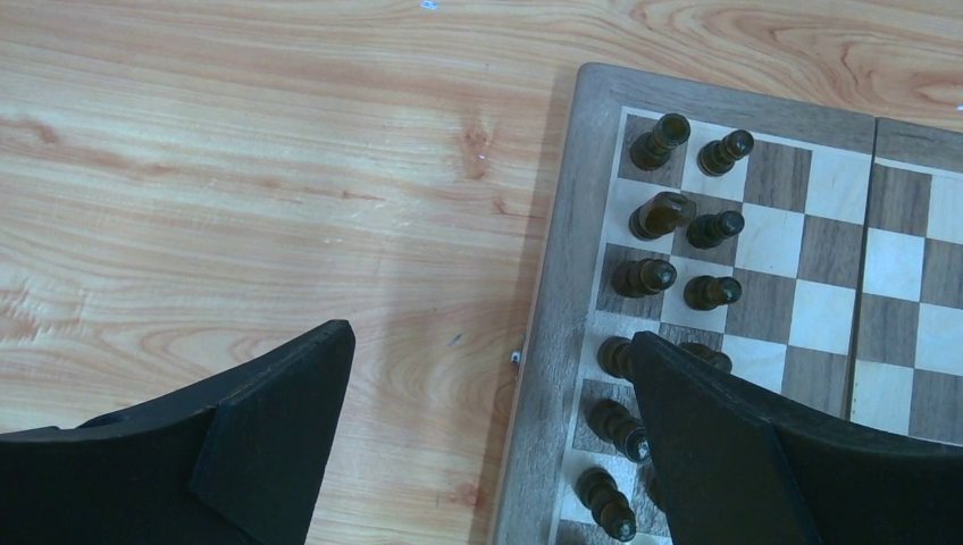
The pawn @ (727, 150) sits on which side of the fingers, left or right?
Easy: right.
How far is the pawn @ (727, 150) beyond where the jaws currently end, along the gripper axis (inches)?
3.6 in along the approach axis.
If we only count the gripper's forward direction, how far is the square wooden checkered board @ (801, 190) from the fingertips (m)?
It's 0.095 m.
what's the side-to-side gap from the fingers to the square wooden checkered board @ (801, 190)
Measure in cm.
Something like 14.2 cm to the right.
